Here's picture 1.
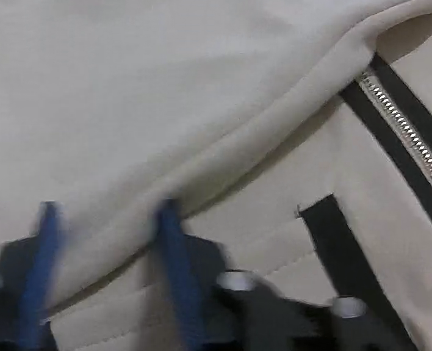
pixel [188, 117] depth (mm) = 147
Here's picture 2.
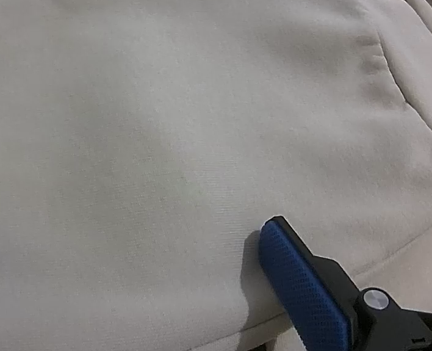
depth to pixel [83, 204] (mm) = 108
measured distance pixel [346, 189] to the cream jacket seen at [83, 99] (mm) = 97
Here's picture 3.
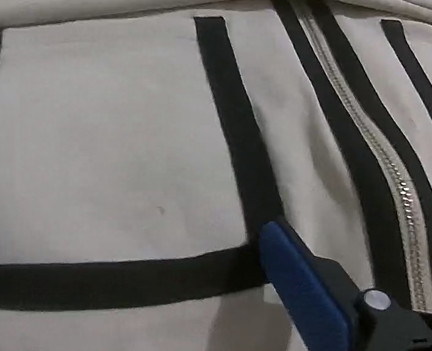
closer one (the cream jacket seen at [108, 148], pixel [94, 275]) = pixel [94, 275]
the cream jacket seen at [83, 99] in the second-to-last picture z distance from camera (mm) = 120
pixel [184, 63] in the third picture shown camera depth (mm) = 159
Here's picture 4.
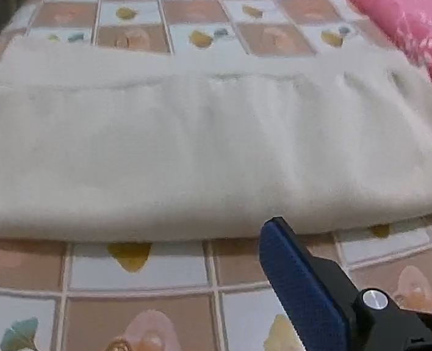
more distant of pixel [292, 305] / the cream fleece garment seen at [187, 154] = cream fleece garment seen at [187, 154]
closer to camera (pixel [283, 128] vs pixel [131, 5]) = pixel [283, 128]
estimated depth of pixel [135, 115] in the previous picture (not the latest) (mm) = 140
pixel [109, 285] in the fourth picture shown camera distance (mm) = 240
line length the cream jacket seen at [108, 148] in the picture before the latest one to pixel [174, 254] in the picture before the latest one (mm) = 45
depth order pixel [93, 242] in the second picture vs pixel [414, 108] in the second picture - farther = pixel [414, 108] in the second picture
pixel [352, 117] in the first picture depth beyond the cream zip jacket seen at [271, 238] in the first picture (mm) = 28
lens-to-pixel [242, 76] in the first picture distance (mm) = 159
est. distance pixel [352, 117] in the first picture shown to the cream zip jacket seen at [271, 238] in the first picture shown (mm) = 68
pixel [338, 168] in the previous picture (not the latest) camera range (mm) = 145
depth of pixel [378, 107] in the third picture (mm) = 172
